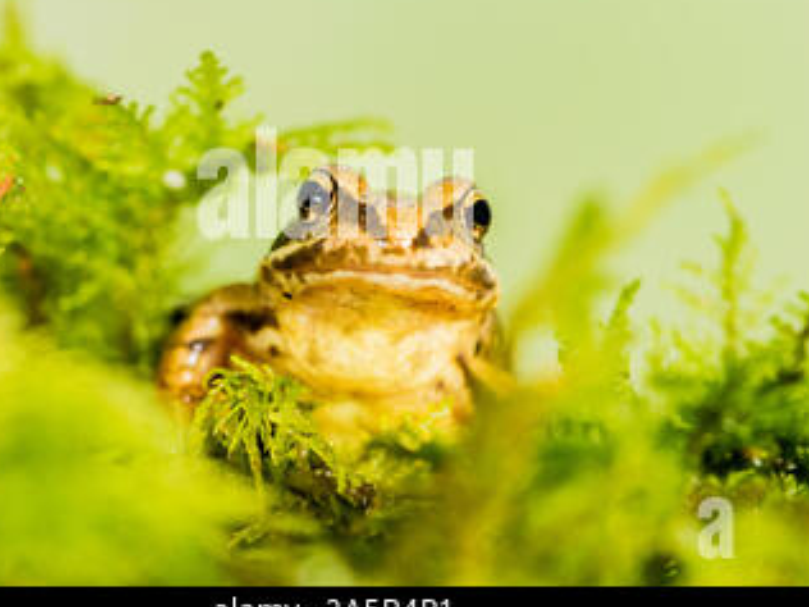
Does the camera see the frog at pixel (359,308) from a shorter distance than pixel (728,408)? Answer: no
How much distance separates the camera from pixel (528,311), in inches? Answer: about 2.3 in
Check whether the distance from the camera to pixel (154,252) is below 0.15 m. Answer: yes
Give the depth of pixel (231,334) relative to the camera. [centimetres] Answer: about 11.1 cm
